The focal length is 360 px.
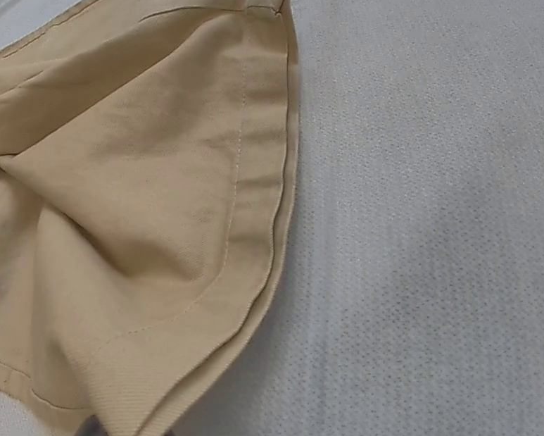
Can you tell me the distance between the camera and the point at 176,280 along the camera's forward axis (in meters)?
0.12

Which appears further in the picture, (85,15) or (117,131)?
(85,15)

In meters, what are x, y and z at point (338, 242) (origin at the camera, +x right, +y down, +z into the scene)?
(0.023, 0.008, 0.134)

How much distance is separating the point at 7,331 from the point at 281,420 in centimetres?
12.1

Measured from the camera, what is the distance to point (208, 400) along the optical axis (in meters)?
0.11

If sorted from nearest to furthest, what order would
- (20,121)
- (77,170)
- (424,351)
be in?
(424,351), (77,170), (20,121)

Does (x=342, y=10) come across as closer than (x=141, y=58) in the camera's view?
No

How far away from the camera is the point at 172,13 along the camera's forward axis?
15.6 cm

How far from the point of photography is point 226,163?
0.14 meters

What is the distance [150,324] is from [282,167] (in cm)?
7.4

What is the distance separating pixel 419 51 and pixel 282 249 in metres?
0.12

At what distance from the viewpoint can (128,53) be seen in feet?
0.51

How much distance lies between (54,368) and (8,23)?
0.58 m

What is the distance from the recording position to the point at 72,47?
0.26 metres

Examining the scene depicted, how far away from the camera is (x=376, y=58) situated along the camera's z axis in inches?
7.01

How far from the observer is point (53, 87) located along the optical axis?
0.15 metres

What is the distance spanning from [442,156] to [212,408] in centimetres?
12.0

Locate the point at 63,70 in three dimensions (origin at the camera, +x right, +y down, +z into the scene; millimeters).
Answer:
(-96, -75, 151)

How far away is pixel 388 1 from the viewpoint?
20.1cm

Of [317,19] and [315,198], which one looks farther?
[317,19]

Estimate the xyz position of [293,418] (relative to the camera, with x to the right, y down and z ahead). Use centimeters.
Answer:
(1.0, 5.9, 10.6)

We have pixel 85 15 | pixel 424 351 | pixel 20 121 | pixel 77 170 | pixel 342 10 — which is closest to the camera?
pixel 424 351

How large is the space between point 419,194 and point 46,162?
0.15 m
